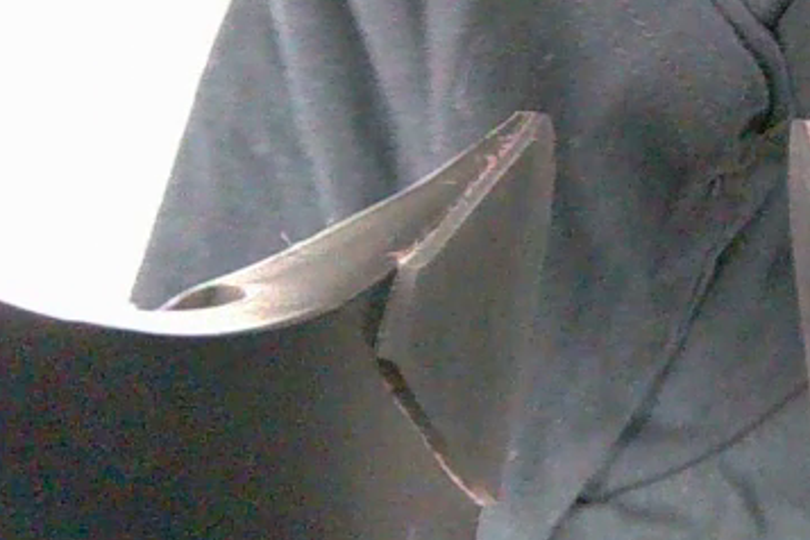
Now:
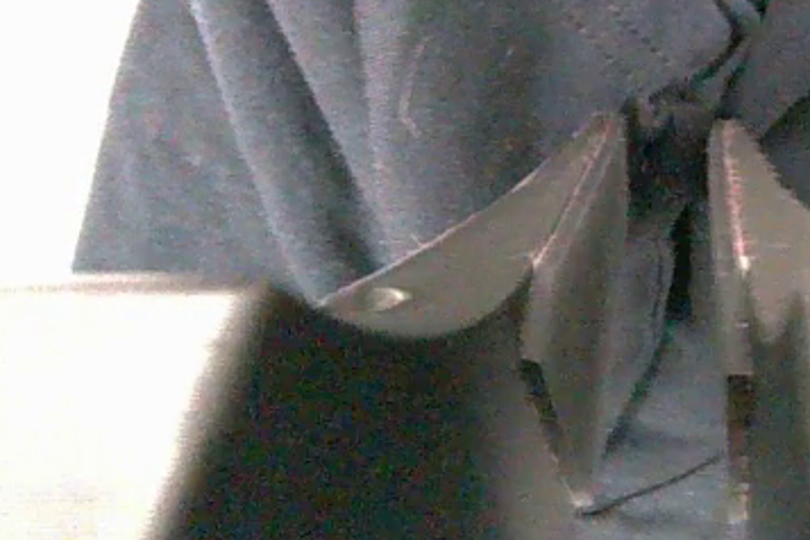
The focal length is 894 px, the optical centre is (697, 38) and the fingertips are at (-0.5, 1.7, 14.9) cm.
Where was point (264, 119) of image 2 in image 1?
[326, 107]
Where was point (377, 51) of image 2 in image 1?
[440, 47]
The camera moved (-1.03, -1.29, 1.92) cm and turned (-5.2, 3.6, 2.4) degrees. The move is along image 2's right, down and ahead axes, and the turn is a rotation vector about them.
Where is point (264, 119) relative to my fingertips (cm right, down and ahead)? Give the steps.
Same point in image 1: (326, 107)
Lens distortion: small
Without the rotation = (326, 107) rotated by (5.2, -3.6, -2.4) degrees = (261, 44)
Disparity in y = 44 - 119 = -75 px
Pixels from centre = 44 - 38 = 6 px
Depth = (focal length * move down - pixels from centre * move ahead) / disparity = (894 * (-1.29) - 6 * 1.92) / (-75) = (-1153.26 - 11.52) / (-75) = -1164.78 / (-75) = 15.5 cm
Right of the camera = (x - centre x) * depth / focal length = (264 - 697) * 15.5 / 894 = -7.5 cm
Down from the camera = (y - centre y) * depth / focal length = (119 - 38) * 15.5 / 894 = 1.4 cm
From the fingertips = (right, down, depth) - fingertips = (-7.5, 1.4, 15.5) - (-0.5, 1.7, 14.9) = (-7.0, -0.3, 0.6) cm
Would the fingertips close on that exact spot? no
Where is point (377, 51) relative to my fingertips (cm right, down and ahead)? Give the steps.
Same point in image 1: (440, 47)
Lens distortion: small
Without the rotation = (440, 47) rotated by (5.2, -3.6, -2.4) degrees = (376, -23)
Disparity in y = -23 - 51 = -74 px
Pixels from centre = -23 - 38 = -61 px
Depth = (focal length * move down - pixels from centre * move ahead) / disparity = (894 * (-1.29) - (-61) * 1.92) / (-74) = (-1153.26 - (-117.12)) / (-74) = -1036.14 / (-74) = 14.0 cm
Right of the camera = (x - centre x) * depth / focal length = (377 - 697) * 14.0 / 894 = -5.0 cm
Down from the camera = (y - centre y) * depth / focal length = (51 - 38) * 14.0 / 894 = 0.2 cm
From the fingertips = (right, down, depth) - fingertips = (-5.0, 0.2, 14.0) - (-0.5, 1.7, 14.9) = (-4.5, -1.5, -0.9) cm
Would the fingertips close on that exact spot? maybe
